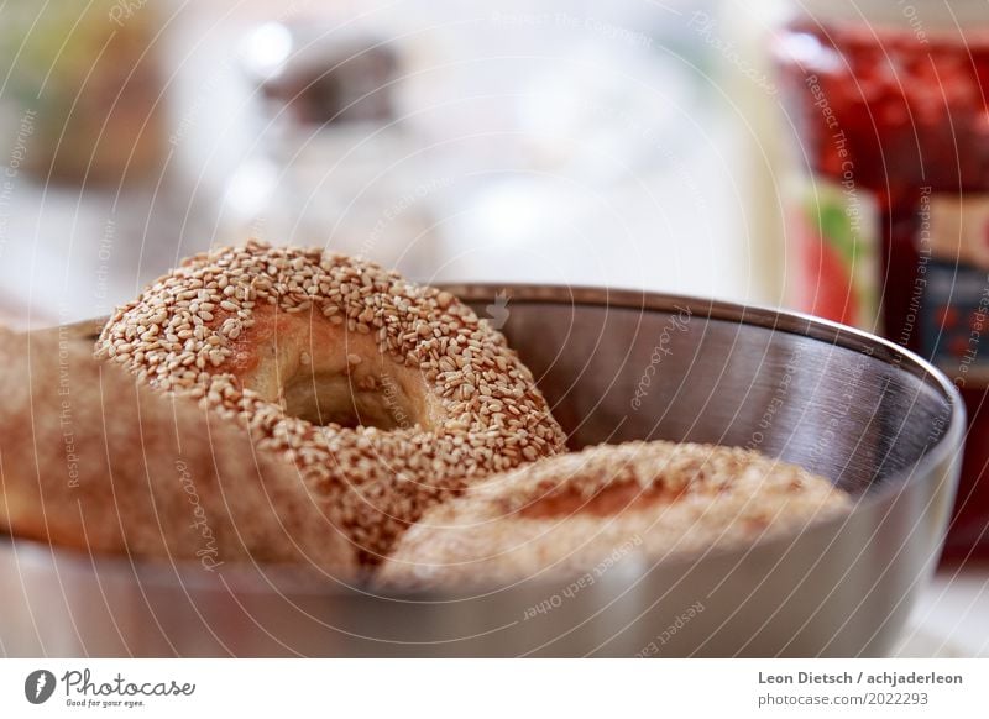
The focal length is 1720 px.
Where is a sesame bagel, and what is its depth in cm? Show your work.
Pixel: (608, 512)
Edges: (382, 567), (838, 489)
Span in the image = √((838 − 382)² + (567 − 489)²) = 463 px
Real span ≈ 10.0 cm
Depth = focal length × real span ÷ span in the image = 1720 × 10.0 ÷ 463 = 37.1 cm
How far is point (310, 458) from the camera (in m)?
0.39
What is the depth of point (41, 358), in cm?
35.8
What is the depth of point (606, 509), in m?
0.37
